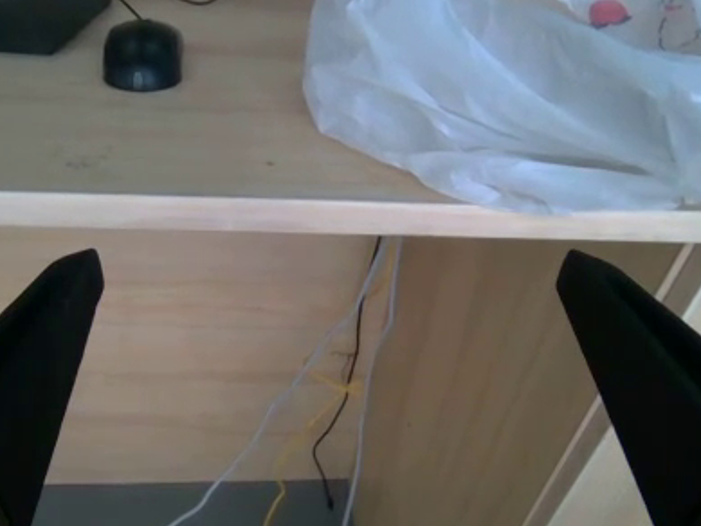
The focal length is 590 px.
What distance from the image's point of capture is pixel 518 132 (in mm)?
302

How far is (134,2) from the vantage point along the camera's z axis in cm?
53.1

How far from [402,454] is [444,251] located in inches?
13.13

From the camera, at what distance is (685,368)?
10.0 cm

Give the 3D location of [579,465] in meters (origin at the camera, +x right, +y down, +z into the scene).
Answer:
(0.179, 0.161, 0.470)

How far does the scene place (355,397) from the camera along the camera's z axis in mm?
1041

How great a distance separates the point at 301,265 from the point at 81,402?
477mm

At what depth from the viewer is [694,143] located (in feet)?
0.768

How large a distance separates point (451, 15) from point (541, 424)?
362 mm

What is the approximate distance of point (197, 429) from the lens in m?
1.051

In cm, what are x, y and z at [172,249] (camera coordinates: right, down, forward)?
(-26.3, -1.9, 82.5)

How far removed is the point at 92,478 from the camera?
1.091 meters

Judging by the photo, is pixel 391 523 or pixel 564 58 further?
pixel 391 523

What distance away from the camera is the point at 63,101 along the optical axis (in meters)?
0.341

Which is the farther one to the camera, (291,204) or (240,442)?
(240,442)

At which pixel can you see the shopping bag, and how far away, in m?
(563, 81), 0.276 m

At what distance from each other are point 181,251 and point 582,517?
0.600 metres

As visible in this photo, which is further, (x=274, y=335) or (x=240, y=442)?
(x=240, y=442)
